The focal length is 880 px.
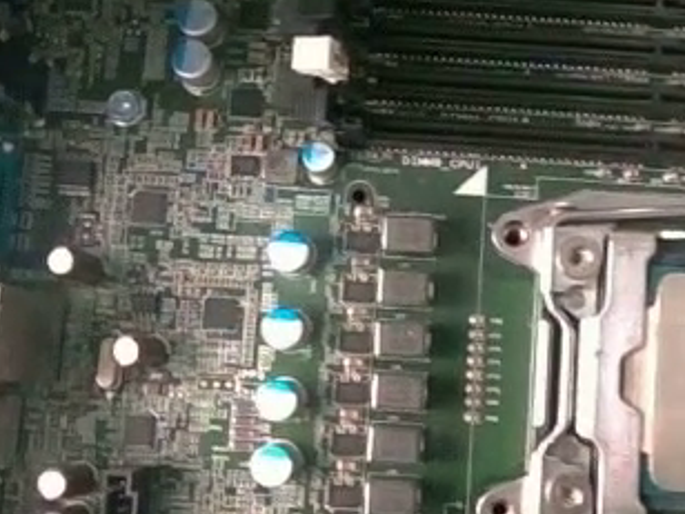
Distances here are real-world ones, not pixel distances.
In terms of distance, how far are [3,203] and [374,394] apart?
87 millimetres

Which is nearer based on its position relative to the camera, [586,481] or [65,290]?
[586,481]

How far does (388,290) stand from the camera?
6.93 inches

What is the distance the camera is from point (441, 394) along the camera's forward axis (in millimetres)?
179

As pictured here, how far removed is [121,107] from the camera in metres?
0.192

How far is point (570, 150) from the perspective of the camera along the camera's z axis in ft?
0.593

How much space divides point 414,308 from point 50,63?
0.094m

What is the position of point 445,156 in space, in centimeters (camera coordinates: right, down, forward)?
(2.2, -2.1, 18.5)

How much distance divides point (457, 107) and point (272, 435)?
3.07 inches

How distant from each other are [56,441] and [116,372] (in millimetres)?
19

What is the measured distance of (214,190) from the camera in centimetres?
19.0

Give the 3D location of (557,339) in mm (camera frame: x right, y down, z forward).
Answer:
(44, 17, 174)

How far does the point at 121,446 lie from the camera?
0.185 m

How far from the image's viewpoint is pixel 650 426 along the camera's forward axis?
168 mm

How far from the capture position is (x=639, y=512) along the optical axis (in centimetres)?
16.5

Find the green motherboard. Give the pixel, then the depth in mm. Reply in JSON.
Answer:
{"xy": [194, 310], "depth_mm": 187}
